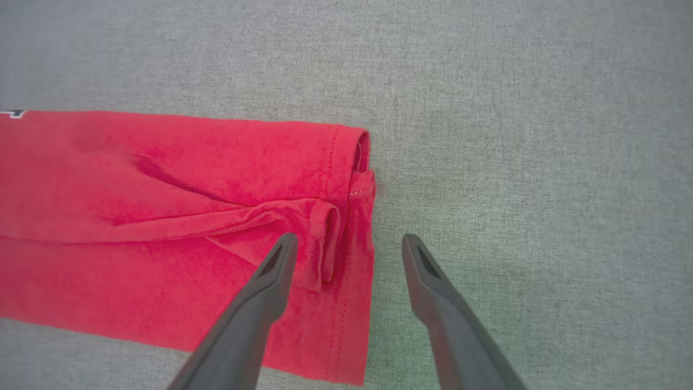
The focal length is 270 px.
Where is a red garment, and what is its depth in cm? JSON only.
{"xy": [152, 201], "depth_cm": 14.4}
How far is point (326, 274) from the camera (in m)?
0.131
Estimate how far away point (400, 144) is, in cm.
15.1
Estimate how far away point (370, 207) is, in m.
0.135
